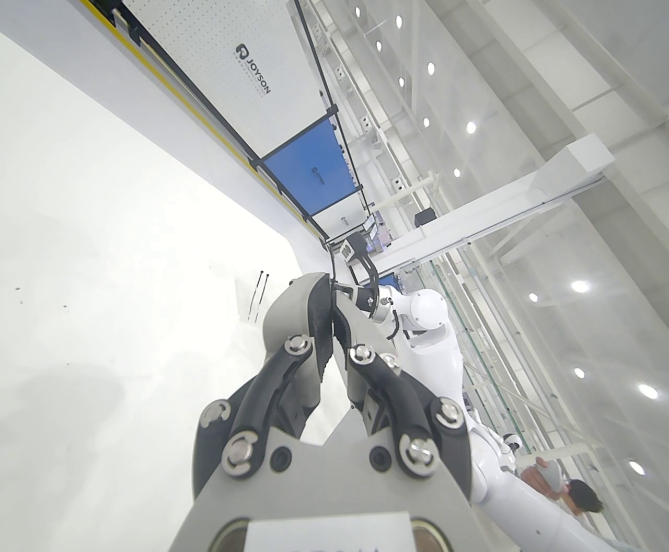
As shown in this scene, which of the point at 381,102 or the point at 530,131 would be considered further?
the point at 381,102

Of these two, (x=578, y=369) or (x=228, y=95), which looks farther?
(x=578, y=369)

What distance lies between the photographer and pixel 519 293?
466.8 cm

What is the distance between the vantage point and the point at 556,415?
161.59 inches

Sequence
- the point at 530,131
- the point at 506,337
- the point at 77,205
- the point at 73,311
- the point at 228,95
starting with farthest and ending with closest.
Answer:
the point at 506,337 > the point at 530,131 > the point at 228,95 > the point at 77,205 > the point at 73,311

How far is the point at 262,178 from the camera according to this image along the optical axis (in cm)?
254.3

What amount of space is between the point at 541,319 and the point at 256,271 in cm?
557.6

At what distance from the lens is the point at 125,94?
123.8 centimetres

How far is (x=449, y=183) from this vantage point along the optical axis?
5033mm

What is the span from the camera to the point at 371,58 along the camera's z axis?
5367 mm

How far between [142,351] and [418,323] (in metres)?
0.379

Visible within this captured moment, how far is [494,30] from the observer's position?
295.1cm

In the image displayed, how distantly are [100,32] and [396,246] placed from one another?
13.213 ft

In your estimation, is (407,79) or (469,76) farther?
(407,79)

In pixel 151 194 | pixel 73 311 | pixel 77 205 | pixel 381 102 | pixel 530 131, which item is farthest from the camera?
pixel 381 102

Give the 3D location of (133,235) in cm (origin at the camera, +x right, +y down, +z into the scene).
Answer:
(-24.3, -6.9, 28.4)

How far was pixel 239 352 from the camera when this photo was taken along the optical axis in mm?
370

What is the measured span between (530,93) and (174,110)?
423.2cm

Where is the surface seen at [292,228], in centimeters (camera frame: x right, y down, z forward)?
(-47.6, -75.1, 279.0)

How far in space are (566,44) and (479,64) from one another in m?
1.160

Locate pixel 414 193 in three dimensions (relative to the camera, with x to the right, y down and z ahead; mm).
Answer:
(1887, -2270, 5389)

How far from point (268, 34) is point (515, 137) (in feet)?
12.013

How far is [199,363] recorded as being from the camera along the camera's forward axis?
0.298 metres
